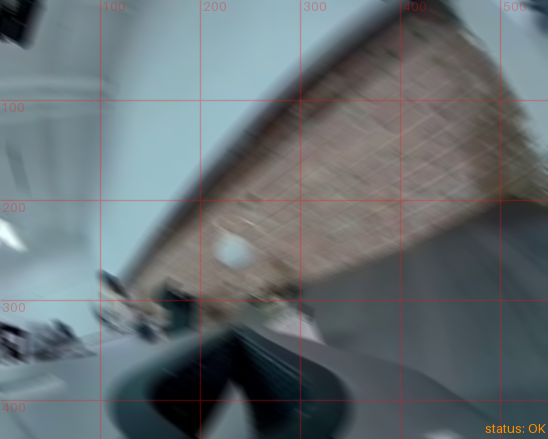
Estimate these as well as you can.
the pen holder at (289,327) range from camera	15 inches
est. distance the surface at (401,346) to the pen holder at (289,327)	8 inches
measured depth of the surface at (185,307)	42 inches
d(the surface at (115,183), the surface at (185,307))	51 inches
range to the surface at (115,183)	55 inches
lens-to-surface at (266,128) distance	31 inches
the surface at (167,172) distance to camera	38 inches
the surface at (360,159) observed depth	25 inches
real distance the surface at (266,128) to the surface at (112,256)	98 inches
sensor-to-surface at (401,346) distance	10 inches
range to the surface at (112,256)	77 inches
